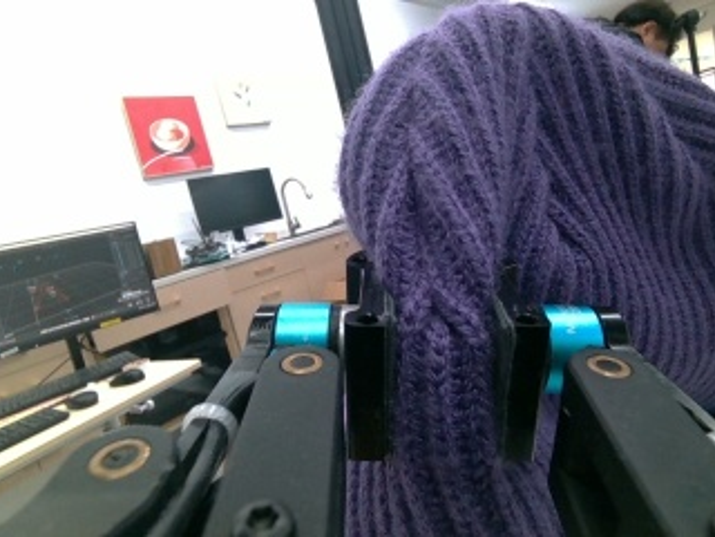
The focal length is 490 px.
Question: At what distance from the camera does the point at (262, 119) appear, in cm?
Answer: 354.2 cm.

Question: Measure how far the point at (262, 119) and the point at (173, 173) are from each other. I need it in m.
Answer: 0.823 m.

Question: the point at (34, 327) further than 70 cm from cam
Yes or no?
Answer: Yes.

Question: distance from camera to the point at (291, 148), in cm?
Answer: 367.3 cm.

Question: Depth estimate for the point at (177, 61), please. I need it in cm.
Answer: 317.3 cm.

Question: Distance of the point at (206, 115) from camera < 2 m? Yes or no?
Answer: No.

